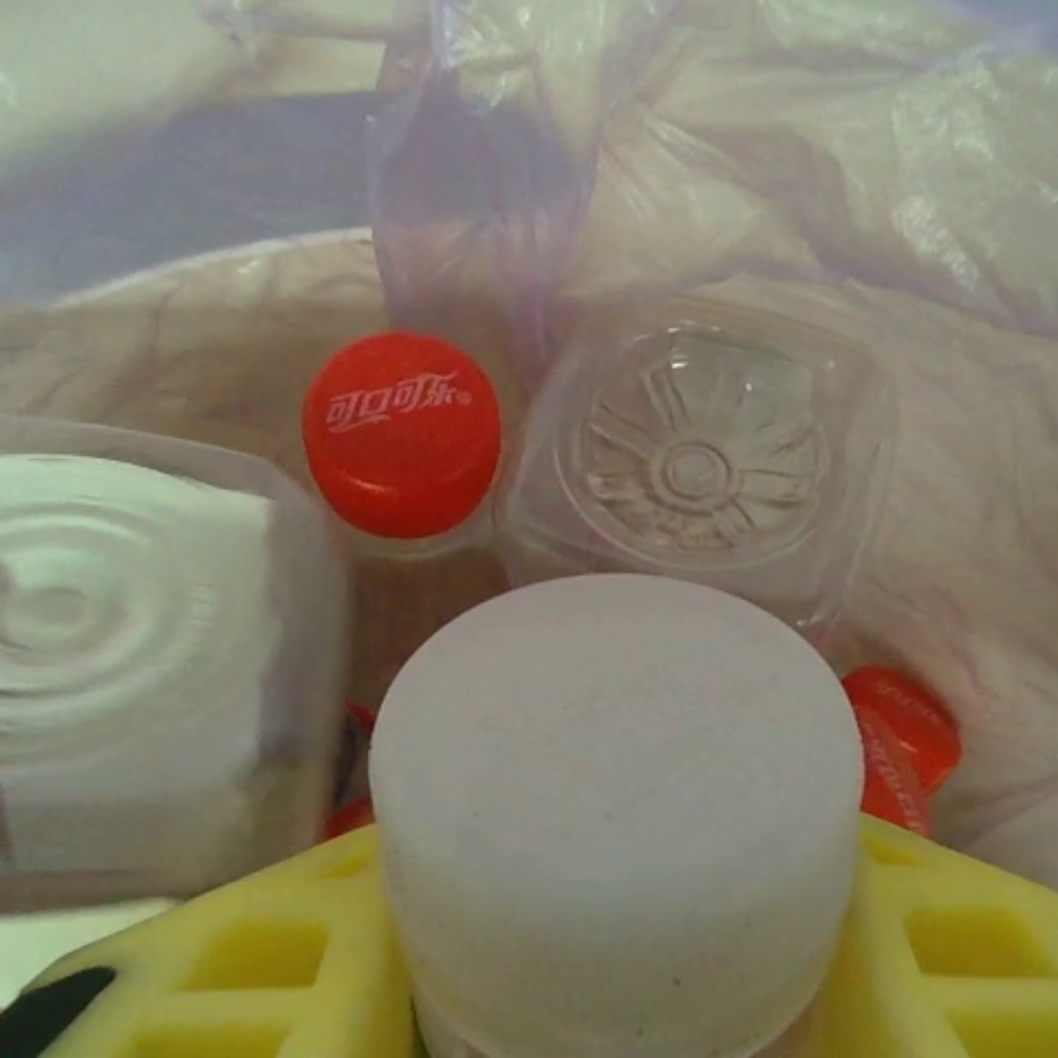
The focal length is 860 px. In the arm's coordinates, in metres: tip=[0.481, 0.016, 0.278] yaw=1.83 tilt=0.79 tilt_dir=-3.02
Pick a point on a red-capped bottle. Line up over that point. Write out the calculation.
Red-capped bottle: at (402, 430)
Going straight down, the gripper lands at: (615, 866)
Offset right in the picture ≈ -0.028 m
Offset up in the picture ≈ 0.059 m
Picture right, in the arm's axes = (cos(yaw), sin(yaw)) = (cos(1.83), sin(1.83)) = (-0.256, 0.967)
Picture up, in the arm's axes = (-sin(yaw), cos(yaw)) = (-0.967, -0.256)
Move = offset right × picture right + offset up × picture up = -0.028 × (-0.256, 0.967) + 0.059 × (-0.967, -0.256) = (-0.050, -0.042) m
Goal = tip + move = (0.481, 0.016) + (-0.050, -0.042) = (0.431, -0.026) m
Distance to move = √((-0.050)² + (-0.042)²) = 0.065 m
Lined up before moving (within 0.02 m)? 0.065 ≥ 0.02, so no
